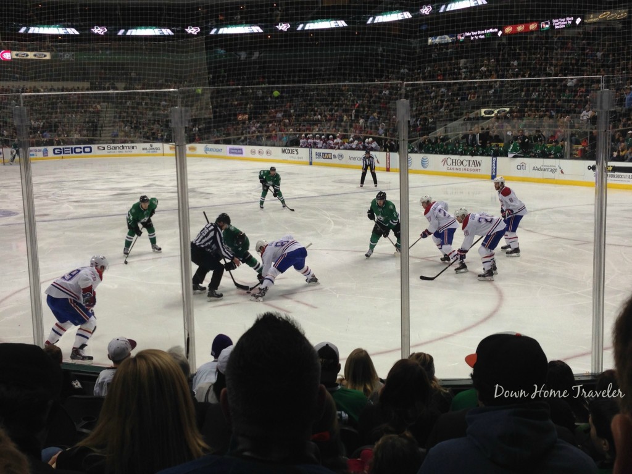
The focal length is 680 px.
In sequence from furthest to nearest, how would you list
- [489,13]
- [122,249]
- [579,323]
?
[489,13]
[122,249]
[579,323]

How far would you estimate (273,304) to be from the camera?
7.62m

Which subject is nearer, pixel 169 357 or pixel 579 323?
pixel 169 357

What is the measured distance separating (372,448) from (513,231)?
26.3 ft

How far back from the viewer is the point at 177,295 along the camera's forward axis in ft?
25.8

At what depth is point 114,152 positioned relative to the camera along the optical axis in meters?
10.2

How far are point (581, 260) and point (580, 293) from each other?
69.2 inches

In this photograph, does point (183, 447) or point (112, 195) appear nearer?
point (183, 447)

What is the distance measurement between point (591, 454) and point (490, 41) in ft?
70.1

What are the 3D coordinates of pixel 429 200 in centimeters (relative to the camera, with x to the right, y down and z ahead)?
(156, -51, 942)

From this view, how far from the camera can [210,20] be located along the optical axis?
21.2 metres

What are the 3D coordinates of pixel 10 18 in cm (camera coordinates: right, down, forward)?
(-892, -638, 1997)

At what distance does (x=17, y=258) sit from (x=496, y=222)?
22.4 feet

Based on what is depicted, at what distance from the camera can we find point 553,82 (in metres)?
5.32

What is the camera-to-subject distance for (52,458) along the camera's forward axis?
6.88ft

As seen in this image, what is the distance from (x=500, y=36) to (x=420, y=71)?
320 cm

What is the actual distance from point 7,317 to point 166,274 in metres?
2.17

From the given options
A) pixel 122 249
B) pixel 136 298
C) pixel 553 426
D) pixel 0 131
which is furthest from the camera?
pixel 122 249

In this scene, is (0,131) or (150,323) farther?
(150,323)

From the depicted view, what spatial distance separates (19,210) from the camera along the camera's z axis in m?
14.6

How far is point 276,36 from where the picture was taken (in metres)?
20.4

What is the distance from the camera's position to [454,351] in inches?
235

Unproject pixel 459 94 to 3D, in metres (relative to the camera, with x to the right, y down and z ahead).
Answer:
(1.07, -1.06, 5.10)
